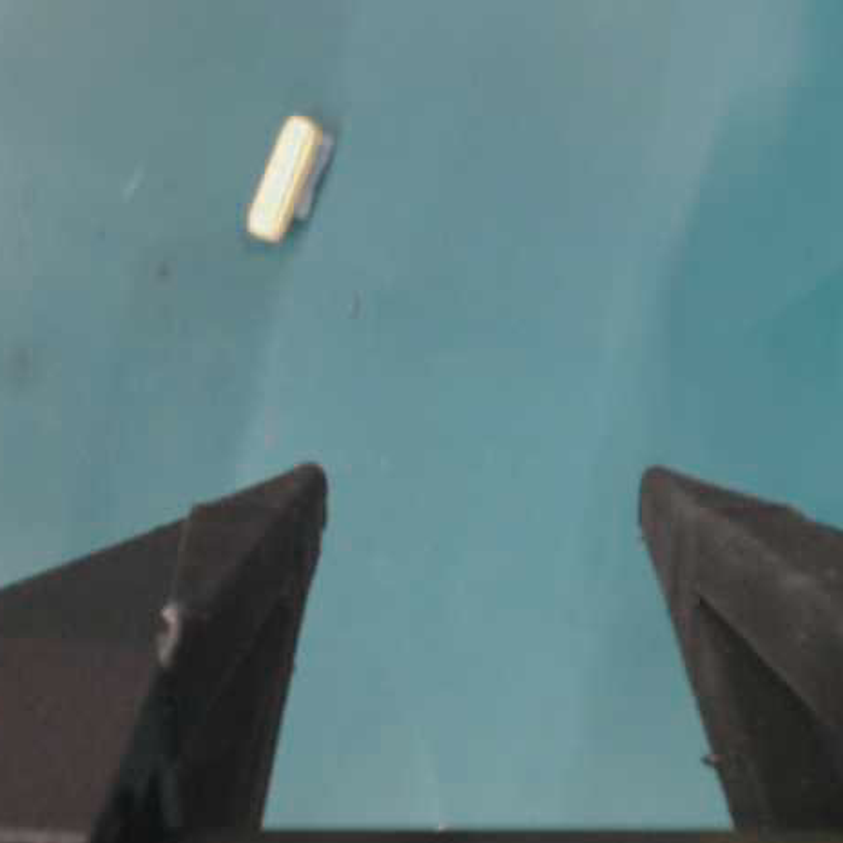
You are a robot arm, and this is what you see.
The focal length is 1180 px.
gripper opening for the rod at (289, 176): 1.2 centimetres.
the rod at (289, 176) tip-to-tip length: 2.8 centimetres.
the rod at (289, 176) camera depth: 24.1 centimetres.
